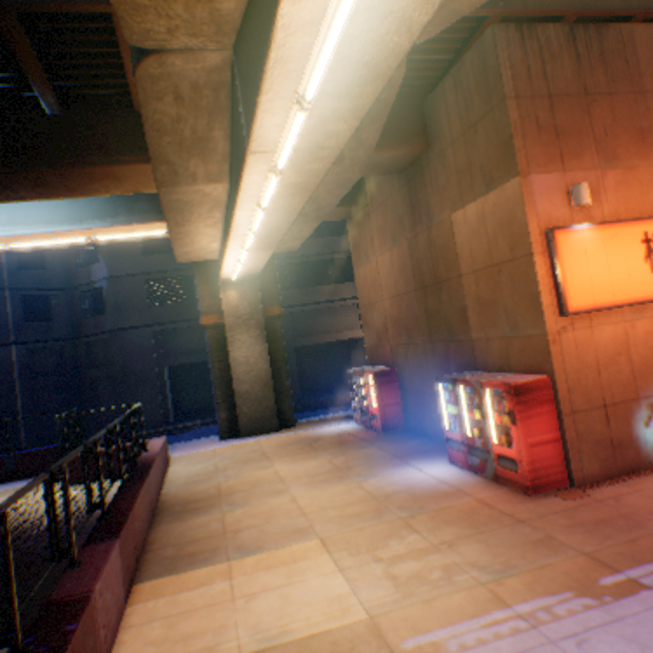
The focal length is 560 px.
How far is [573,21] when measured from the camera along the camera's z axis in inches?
463

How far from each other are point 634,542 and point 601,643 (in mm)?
2494

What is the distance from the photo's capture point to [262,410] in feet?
72.8

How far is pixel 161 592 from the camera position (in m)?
8.61

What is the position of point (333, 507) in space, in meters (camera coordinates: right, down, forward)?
(0.16, 3.56, 11.32)

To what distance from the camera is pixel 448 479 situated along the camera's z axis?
11.9 metres

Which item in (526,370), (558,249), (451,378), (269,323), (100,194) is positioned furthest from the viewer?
(269,323)

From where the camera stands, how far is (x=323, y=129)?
7.57m

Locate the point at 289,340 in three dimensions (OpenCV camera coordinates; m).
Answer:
(-2.16, 0.75, 34.26)

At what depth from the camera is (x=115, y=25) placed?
9.36 meters

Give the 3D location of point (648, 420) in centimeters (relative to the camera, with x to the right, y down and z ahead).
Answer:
(617, 177, 1050)

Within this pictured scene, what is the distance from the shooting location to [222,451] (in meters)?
19.8

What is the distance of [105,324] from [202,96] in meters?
26.1

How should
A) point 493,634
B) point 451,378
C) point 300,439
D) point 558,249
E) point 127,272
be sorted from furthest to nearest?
1. point 127,272
2. point 300,439
3. point 451,378
4. point 558,249
5. point 493,634

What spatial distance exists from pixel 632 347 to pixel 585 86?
5243 mm

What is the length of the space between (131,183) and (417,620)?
1111 centimetres

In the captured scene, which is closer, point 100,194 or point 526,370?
point 526,370

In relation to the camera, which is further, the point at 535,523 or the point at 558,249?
the point at 558,249

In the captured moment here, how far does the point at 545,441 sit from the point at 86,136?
11.2 metres

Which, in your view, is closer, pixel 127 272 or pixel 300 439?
pixel 300 439

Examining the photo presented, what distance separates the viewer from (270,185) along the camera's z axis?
9.64 meters

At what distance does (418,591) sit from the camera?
725cm

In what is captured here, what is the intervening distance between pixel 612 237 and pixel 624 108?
281cm
